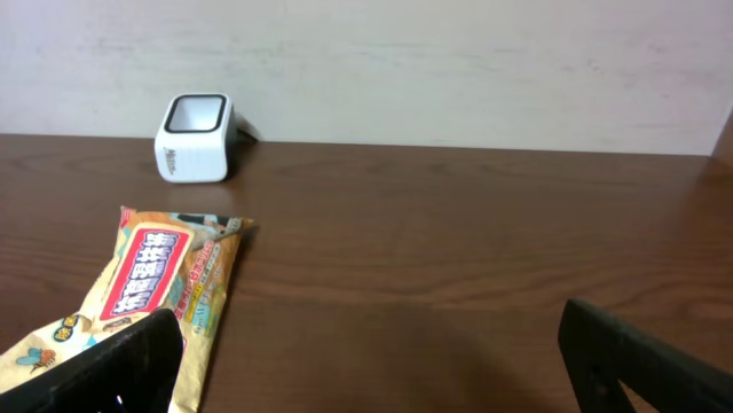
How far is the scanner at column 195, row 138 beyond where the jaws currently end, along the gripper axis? Something like 38.2 cm.
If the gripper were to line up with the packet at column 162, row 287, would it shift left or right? Left, as far as I can tell.
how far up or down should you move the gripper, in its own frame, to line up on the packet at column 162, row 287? Move the gripper 9.3 cm down.
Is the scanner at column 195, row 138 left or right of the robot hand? Should be left.
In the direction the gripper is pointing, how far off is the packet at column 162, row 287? The packet at column 162, row 287 is 14.4 cm ahead.
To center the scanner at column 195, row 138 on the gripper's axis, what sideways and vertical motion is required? Move 21.2 cm left and 4.5 cm down.
